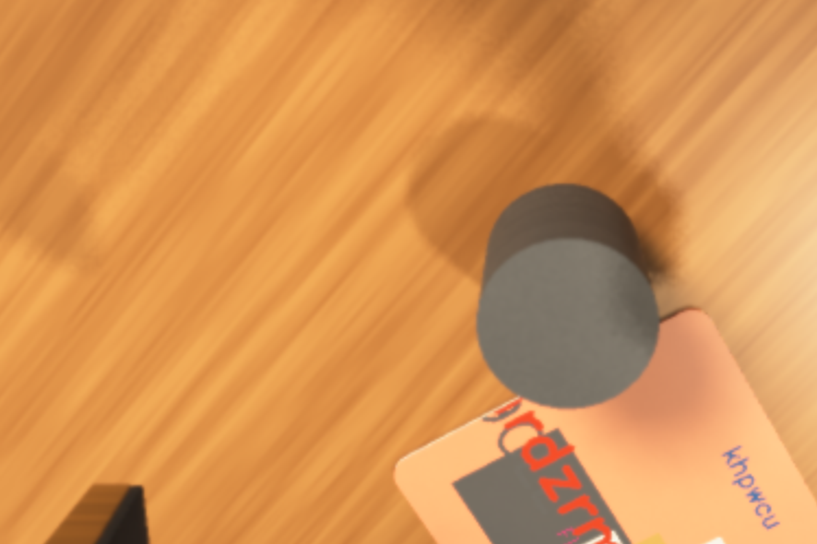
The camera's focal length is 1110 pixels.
Must the jaws be moved left so they line up with the surface at x=785, y=197?
nope

Which way is the surface at x=66, y=317 from the gripper, left or right?
left

Gripper-frame vertical error to the surface at x=785, y=197?
2.2cm up

how far is the hand from the cylinder at the finger tips
3.0cm

how far do I still have to push forward to be even with the surface at x=785, y=197
4.9cm

how far do I still have to push forward to be even with the surface at x=66, y=317
5.1cm

